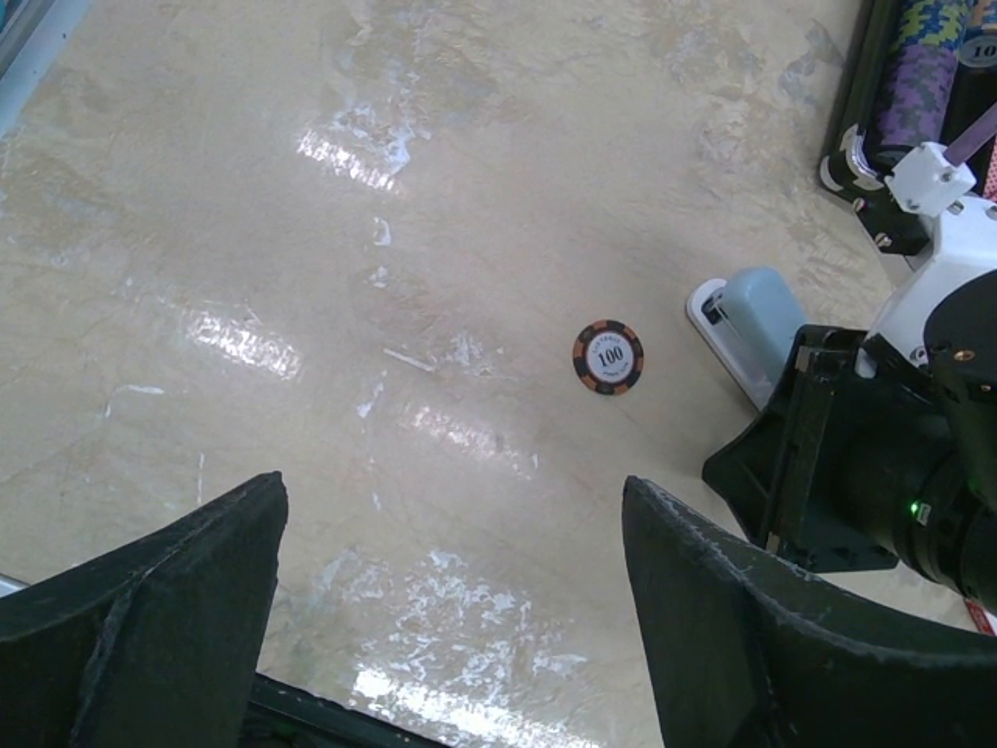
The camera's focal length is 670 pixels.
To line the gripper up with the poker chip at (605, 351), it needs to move 2.7 in right.
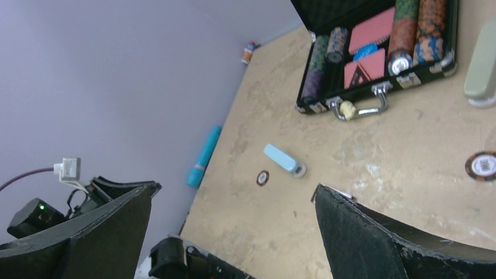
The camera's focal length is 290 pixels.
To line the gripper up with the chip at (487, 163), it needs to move 12.2 in right.
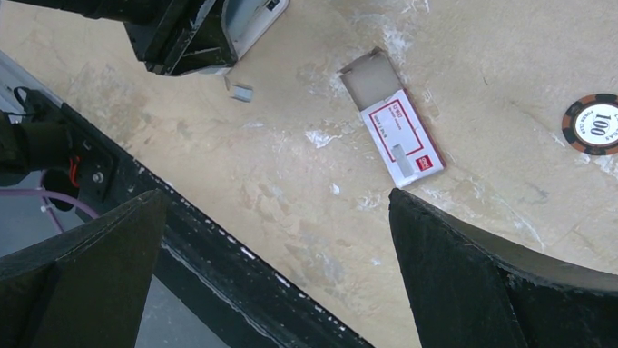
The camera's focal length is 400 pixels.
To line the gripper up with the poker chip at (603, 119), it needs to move 8.2 in right.
